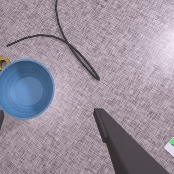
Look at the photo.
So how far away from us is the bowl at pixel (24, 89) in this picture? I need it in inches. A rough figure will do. 11 in from the camera.
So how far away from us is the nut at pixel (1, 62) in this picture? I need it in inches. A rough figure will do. 11 in from the camera.
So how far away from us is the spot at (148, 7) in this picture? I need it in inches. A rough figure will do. 13 in from the camera.
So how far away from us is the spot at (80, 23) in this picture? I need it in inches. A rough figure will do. 12 in from the camera.
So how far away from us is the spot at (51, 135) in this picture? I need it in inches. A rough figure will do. 11 in from the camera.
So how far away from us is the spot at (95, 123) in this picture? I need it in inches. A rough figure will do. 11 in from the camera.
